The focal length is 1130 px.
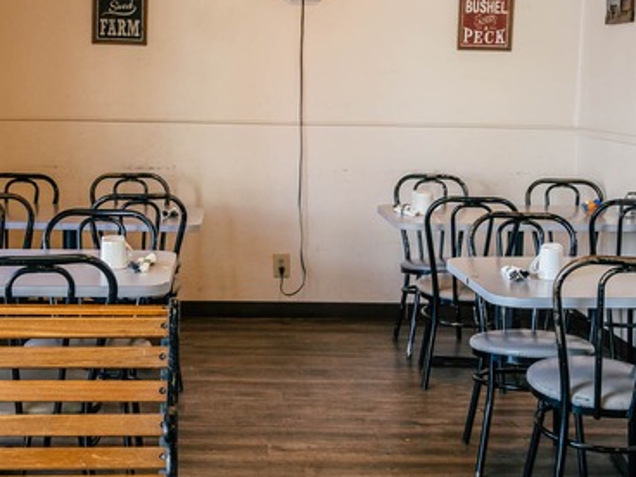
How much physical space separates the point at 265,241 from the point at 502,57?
1698 millimetres

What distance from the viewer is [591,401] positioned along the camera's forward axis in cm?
343

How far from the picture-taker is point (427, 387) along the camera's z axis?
5.05 metres

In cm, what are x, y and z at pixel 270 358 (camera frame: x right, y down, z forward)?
(-23, 58, 552)

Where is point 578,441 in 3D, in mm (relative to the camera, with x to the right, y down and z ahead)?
(854, 668, 3792)

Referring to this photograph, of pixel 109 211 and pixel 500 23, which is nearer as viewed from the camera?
pixel 109 211

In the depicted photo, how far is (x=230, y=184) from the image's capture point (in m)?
6.43

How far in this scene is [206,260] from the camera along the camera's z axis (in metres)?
6.47

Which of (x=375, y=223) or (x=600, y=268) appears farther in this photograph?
(x=375, y=223)

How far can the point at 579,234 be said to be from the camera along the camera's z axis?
5.50 m

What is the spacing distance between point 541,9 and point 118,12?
2.38 m

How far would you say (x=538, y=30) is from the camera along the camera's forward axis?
6473 mm

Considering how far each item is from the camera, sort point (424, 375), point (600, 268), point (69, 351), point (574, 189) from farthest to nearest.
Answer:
point (574, 189), point (424, 375), point (600, 268), point (69, 351)

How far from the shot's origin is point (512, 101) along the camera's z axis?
6504 mm

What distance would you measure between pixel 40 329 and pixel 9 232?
288 centimetres

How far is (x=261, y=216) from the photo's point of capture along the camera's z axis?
6.46m

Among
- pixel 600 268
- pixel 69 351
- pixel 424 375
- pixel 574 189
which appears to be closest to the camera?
pixel 69 351

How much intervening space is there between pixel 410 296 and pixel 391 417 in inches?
87.2

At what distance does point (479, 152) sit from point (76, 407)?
3772 mm

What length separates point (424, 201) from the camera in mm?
5545

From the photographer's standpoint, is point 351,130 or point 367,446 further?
point 351,130

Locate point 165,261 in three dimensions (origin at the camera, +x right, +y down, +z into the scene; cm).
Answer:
(-54, 8, 398)

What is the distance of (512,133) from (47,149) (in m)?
2.64
